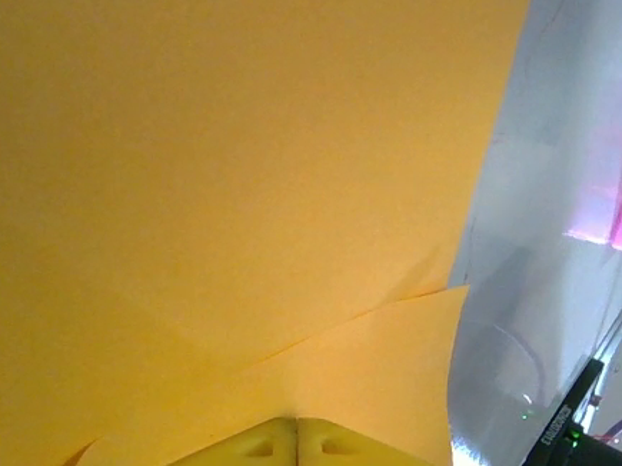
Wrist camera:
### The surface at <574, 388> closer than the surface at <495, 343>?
No

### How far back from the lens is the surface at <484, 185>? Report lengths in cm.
12.8 cm

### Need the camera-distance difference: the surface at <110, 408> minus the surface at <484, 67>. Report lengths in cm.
-4.5 cm

